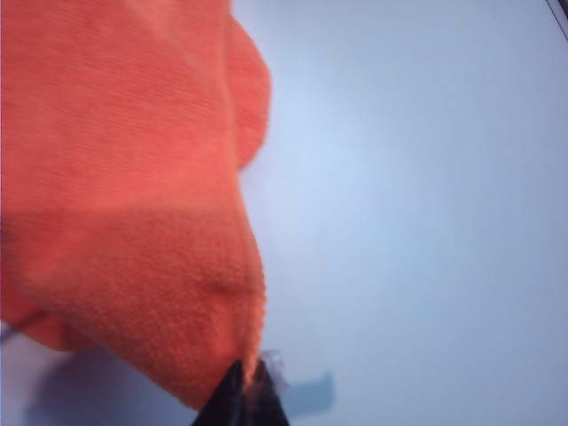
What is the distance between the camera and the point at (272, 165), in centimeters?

22.9

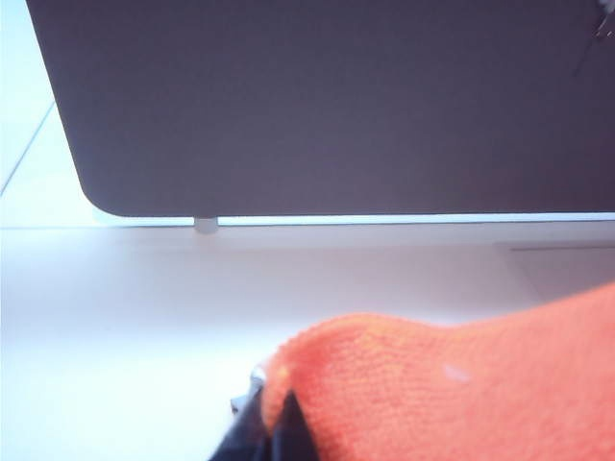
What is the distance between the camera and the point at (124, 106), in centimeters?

33.1

